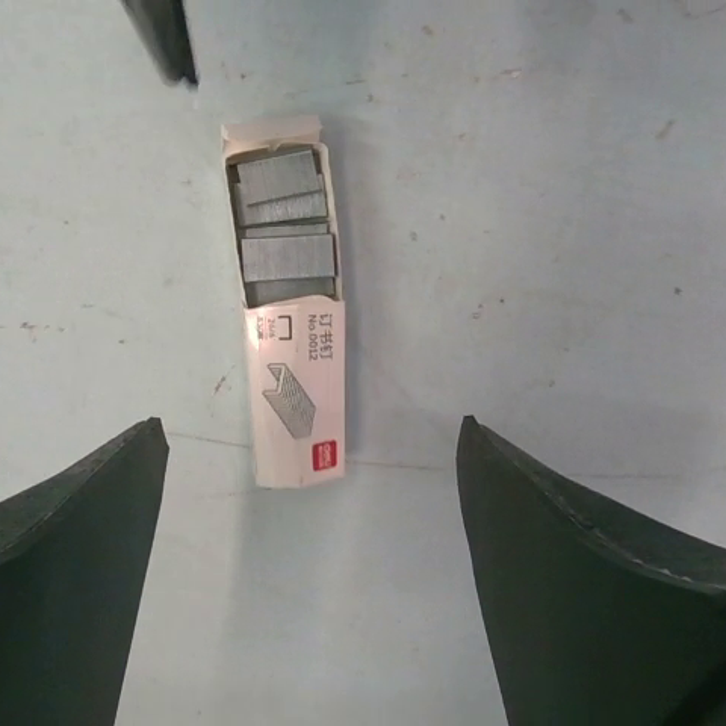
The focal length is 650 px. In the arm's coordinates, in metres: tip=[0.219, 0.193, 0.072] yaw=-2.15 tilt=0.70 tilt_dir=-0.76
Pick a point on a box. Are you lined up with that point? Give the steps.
Box: at (294, 328)
Spot straight below the gripper: (288, 393)
Offset right in the image ≈ 0.002 m
Offset up in the image ≈ 0.018 m
Image right, in the arm's axes = (cos(yaw), sin(yaw)) = (cos(-2.15), sin(-2.15)) = (-0.547, -0.837)
Image up, in the arm's axes = (-sin(yaw), cos(yaw)) = (0.837, -0.547)
Move = offset right × image right + offset up × image up = 0.002 × (-0.547, -0.837) + 0.018 × (0.837, -0.547) = (0.014, -0.012) m
Goal = tip + move = (0.219, 0.193) + (0.014, -0.012) = (0.233, 0.181) m
Length of the move = √(0.014² + (-0.012)²) = 0.018 m
Lined up (within 0.02 m)? 0.018 < 0.02, so yes
